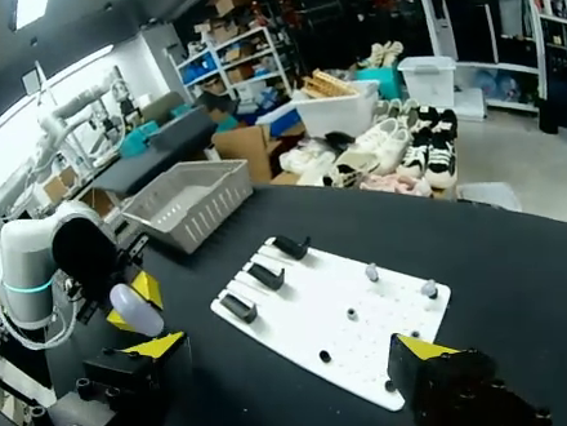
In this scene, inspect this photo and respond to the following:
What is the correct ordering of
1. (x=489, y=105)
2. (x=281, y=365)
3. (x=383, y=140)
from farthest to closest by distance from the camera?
(x=489, y=105)
(x=383, y=140)
(x=281, y=365)

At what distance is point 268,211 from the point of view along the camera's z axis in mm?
553

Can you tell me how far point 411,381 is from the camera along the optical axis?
72 mm

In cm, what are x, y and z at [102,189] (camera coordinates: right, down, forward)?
(-126.7, -19.5, 160.2)

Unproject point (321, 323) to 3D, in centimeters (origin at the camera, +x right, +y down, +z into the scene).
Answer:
(4.5, 13.1, 30.2)

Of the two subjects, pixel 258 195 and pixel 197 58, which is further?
pixel 197 58

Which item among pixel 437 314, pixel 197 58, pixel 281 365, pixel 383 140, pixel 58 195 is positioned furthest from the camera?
pixel 197 58

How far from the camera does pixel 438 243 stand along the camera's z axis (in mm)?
337

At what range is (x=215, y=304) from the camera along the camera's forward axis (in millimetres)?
384

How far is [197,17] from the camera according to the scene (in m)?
3.69

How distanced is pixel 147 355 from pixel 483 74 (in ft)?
10.74

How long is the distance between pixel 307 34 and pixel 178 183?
354.2 centimetres

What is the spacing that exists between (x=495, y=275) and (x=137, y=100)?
4809mm

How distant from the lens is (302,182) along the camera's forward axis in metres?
1.04

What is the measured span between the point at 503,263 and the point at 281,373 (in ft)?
1.04

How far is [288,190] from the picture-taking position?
592 millimetres

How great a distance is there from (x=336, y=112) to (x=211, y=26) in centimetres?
332.4

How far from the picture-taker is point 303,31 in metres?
3.20

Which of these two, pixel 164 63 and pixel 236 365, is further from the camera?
pixel 164 63

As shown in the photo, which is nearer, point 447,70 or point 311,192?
point 311,192

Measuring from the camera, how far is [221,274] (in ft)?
1.47

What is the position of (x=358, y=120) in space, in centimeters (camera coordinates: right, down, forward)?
(34.7, -43.6, 118.8)

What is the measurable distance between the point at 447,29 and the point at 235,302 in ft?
9.91
